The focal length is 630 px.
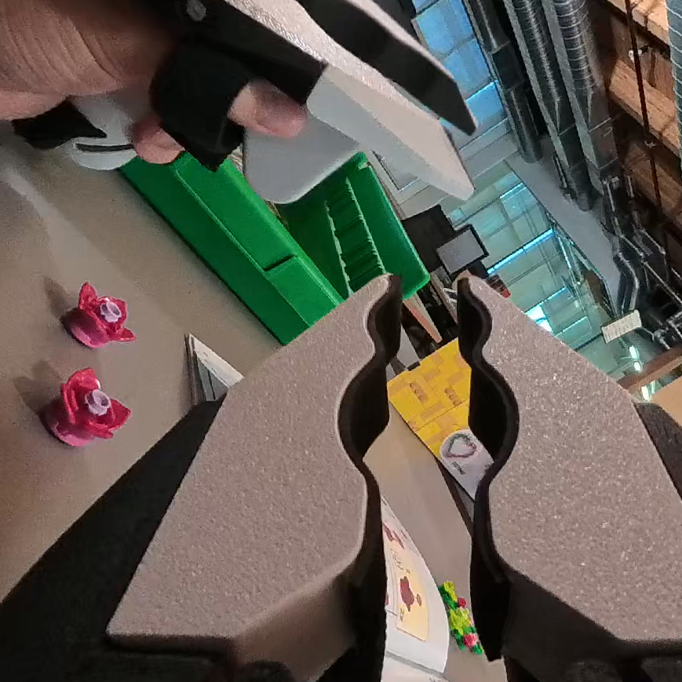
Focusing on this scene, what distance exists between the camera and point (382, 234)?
1.571 ft

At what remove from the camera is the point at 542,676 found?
0.073 meters

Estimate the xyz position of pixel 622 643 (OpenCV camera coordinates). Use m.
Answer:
(0.029, 0.030, 0.060)

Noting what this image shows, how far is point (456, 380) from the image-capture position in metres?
0.574

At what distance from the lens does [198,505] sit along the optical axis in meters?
0.083

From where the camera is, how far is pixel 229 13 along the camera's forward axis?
0.177 metres

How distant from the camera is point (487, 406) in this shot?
0.331 feet

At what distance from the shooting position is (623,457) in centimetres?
8.1

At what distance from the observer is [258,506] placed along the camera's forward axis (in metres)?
0.081

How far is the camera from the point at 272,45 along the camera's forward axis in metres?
0.182
